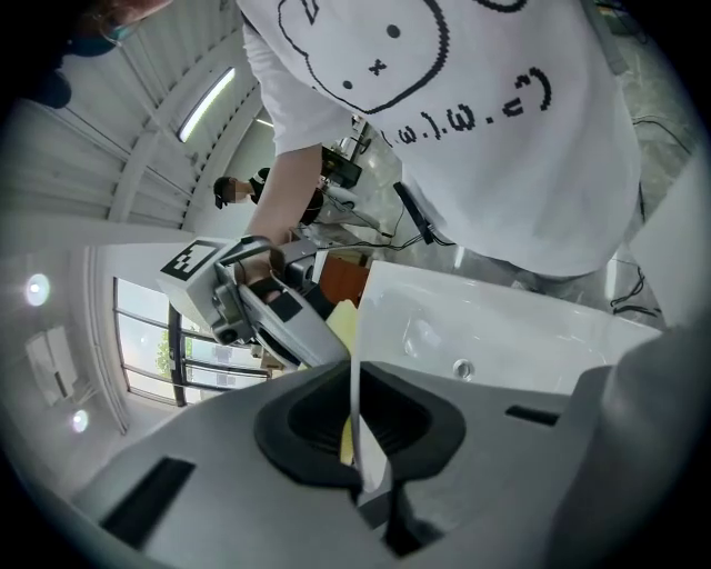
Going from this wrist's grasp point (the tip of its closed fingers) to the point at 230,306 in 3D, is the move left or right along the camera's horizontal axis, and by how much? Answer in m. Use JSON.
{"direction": "left", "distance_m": 0.114}

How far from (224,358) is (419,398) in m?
4.94

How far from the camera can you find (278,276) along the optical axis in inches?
6.43

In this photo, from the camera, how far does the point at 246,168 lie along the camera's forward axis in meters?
2.77

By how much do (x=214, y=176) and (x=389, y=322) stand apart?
13.457 feet

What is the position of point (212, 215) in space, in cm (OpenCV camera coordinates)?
(-271.6, -127.7, 257.2)

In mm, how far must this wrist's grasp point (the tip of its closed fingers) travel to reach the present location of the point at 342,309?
66

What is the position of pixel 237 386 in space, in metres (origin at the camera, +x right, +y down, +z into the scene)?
(-3.094, 2.831, 3.526)

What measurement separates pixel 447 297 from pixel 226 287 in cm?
37.9

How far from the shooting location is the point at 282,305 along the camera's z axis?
117mm

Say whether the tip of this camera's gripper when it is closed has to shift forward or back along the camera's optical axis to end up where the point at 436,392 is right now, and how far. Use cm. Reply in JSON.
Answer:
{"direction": "back", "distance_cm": 4.9}

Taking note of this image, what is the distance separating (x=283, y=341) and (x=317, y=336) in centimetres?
2.7

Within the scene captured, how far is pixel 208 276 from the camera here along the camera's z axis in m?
0.11

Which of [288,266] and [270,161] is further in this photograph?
[270,161]

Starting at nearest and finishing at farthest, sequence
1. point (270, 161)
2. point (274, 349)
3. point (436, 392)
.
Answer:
point (436, 392)
point (274, 349)
point (270, 161)

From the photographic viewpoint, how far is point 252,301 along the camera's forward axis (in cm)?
11.5

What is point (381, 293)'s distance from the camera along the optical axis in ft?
1.70

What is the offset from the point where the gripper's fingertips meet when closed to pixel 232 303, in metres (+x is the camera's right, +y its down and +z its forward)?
(-0.112, -0.033, 0.017)

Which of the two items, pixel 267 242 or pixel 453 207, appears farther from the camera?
pixel 453 207

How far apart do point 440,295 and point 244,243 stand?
0.37 m

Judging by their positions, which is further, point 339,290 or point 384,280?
point 339,290

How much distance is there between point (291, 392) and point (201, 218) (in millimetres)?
3960

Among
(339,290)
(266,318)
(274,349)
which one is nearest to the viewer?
(266,318)

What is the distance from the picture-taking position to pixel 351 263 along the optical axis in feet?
4.24

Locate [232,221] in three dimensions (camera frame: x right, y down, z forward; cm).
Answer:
(-236.6, -116.6, 279.6)

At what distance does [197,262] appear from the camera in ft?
0.37

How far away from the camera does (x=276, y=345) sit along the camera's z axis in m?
0.15
